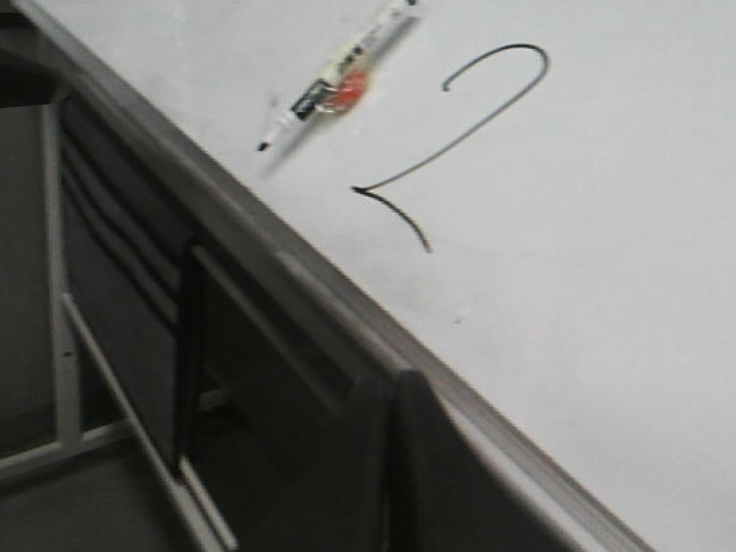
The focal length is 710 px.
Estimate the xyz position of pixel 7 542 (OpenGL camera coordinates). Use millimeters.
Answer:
(-588, -434, -1214)

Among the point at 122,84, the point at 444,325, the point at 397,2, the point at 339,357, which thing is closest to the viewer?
the point at 444,325

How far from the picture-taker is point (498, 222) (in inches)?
13.55

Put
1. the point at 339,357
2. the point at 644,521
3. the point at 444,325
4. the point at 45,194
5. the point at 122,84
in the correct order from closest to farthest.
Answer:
1. the point at 644,521
2. the point at 444,325
3. the point at 339,357
4. the point at 122,84
5. the point at 45,194

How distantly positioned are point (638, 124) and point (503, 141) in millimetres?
67

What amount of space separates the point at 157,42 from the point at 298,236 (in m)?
0.30

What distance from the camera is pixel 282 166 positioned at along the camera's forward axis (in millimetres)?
451

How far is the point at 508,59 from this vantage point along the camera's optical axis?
1.269 ft

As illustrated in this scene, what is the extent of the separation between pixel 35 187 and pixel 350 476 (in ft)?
3.46

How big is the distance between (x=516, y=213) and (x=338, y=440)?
0.794ft

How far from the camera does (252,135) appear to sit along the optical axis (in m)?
0.48

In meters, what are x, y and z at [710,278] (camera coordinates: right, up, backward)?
(0.136, -0.001, -0.280)

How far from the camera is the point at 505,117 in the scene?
0.37m

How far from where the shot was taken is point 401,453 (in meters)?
0.11

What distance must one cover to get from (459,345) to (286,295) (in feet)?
0.42

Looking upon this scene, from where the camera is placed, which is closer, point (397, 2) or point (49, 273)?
point (397, 2)

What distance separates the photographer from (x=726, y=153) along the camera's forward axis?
298 millimetres

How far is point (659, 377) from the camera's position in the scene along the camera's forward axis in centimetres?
27.5

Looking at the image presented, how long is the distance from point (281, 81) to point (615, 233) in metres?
0.28

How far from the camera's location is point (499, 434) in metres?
0.30

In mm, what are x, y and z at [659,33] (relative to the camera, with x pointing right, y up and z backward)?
(144, 119, -341)

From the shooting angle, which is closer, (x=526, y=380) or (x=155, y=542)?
(x=526, y=380)

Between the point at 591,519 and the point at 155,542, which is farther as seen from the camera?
the point at 155,542
